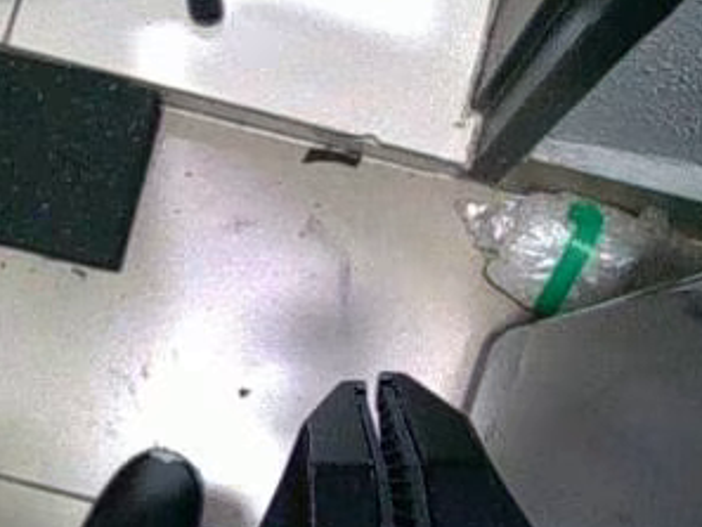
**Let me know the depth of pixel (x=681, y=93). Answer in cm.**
Approximately 50.2cm.

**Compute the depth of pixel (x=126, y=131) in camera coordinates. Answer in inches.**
Approximately 25.3in.

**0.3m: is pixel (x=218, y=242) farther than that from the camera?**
Yes.

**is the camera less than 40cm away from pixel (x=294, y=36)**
No.

